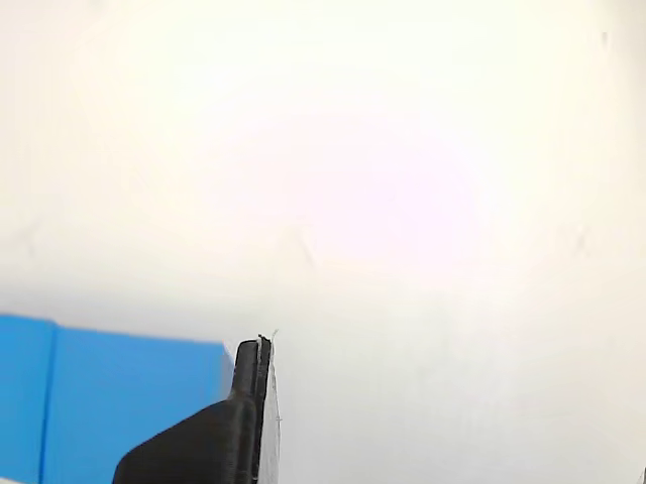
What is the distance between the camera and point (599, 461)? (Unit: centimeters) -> 20.9
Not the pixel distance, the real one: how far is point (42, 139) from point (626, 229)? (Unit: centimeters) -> 23.2
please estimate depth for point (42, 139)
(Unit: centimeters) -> 25.7
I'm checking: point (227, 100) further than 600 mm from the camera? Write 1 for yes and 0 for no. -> 0
